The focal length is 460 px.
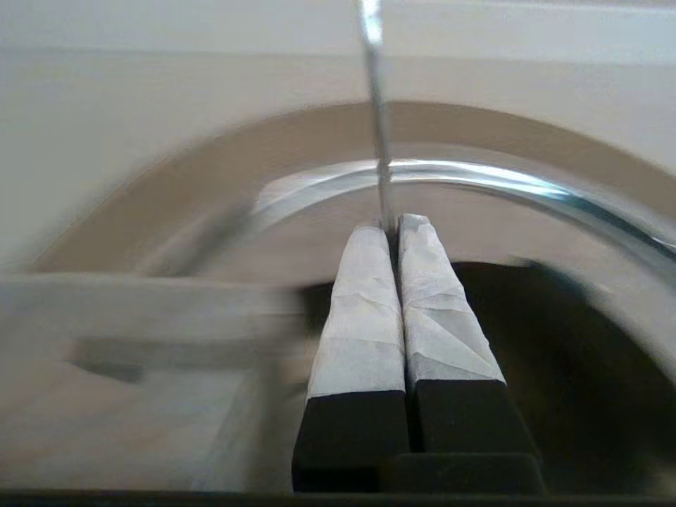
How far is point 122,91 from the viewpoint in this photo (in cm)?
23.1

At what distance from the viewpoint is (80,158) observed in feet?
0.65

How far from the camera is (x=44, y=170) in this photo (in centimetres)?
19.4

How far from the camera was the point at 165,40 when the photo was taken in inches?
10.02

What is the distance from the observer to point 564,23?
0.26 m

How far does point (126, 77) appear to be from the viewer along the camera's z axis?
0.24 meters

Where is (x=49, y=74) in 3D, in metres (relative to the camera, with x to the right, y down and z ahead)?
(-0.148, -0.092, 0.237)

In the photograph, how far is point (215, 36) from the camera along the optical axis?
25.6 cm

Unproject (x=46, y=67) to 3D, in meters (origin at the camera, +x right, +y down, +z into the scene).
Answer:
(-0.152, -0.097, 0.241)

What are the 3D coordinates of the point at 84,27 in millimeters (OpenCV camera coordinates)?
(-138, -123, 252)

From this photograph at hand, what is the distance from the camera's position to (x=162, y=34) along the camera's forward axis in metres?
0.25

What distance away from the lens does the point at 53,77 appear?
0.24 meters
